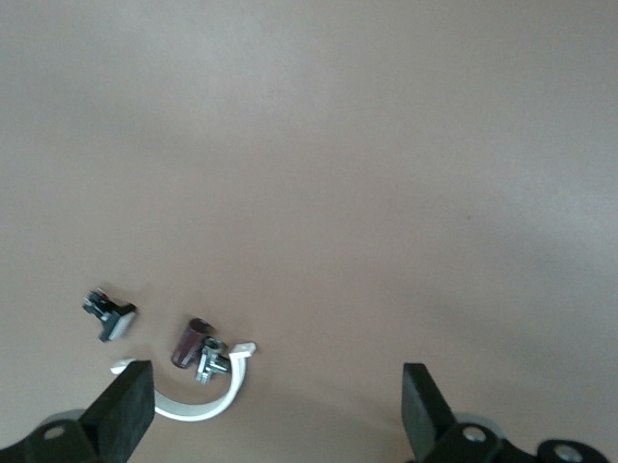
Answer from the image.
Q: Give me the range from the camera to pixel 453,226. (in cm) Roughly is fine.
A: 48 cm
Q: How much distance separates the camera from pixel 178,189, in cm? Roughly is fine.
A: 52 cm
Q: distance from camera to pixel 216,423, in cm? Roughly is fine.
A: 58 cm
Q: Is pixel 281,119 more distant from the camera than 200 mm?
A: Yes
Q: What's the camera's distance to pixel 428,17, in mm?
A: 435 mm
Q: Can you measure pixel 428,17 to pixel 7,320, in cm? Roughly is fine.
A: 68 cm
